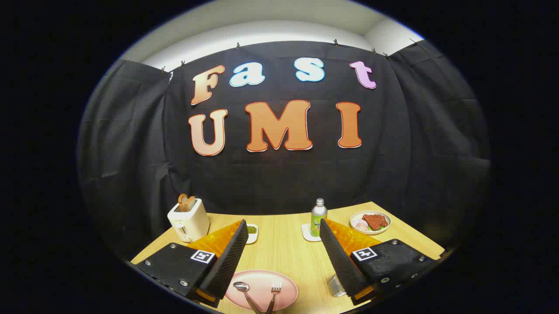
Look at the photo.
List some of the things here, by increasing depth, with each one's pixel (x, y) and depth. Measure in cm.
- white toaster: [191, 226], 39.1 cm
- green bottle: [319, 211], 45.6 cm
- bread slice: [182, 200], 46.2 cm
- cooked meat: [375, 221], 46.6 cm
- small white dish: [305, 228], 54.8 cm
- orange letter: [209, 77], 70.0 cm
- orange letter: [293, 119], 71.5 cm
- orange letter: [350, 138], 72.6 cm
- orange letter: [195, 121], 73.3 cm

